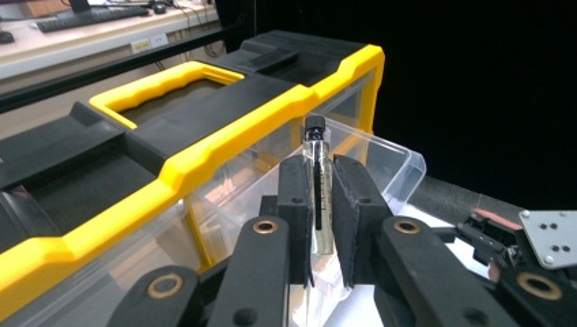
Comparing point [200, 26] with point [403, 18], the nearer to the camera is point [403, 18].
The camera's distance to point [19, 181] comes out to 16.0cm.
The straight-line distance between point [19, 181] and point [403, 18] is 112.2cm.
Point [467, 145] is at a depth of 112.7cm.
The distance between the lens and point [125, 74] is 106.2cm.
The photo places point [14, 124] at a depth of 102.7cm.
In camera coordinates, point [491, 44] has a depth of 89.9cm.
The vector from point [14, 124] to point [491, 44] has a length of 160.6cm.
